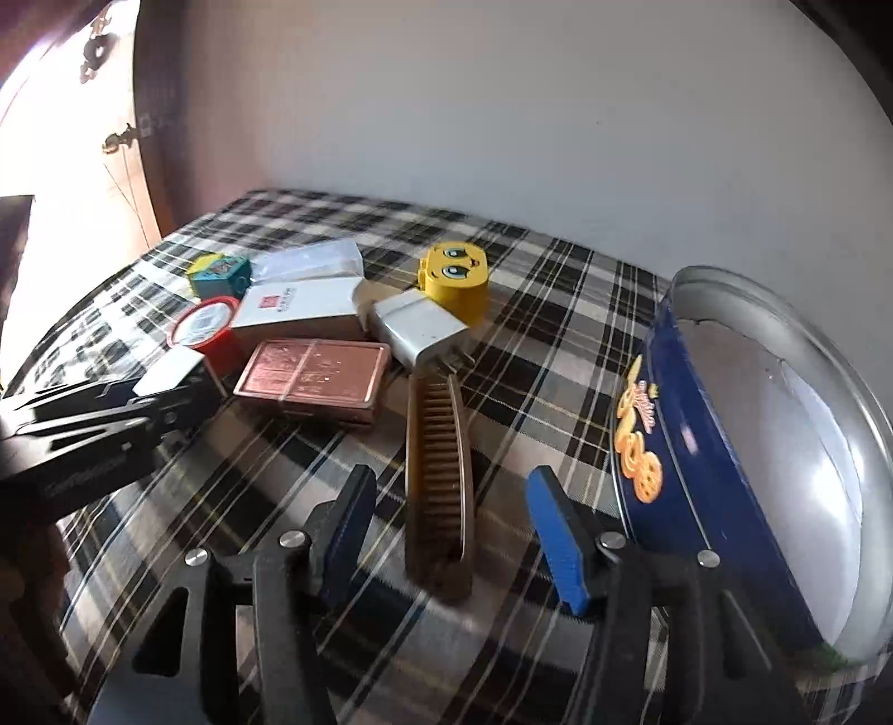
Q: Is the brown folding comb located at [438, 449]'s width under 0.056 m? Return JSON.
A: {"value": true}
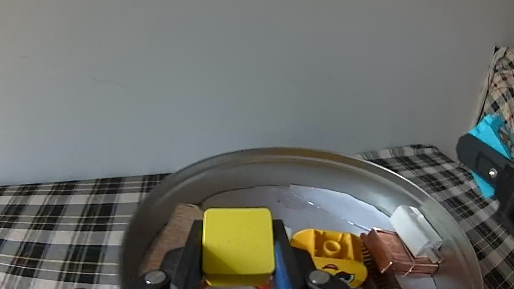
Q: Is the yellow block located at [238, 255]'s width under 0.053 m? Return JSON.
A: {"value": true}
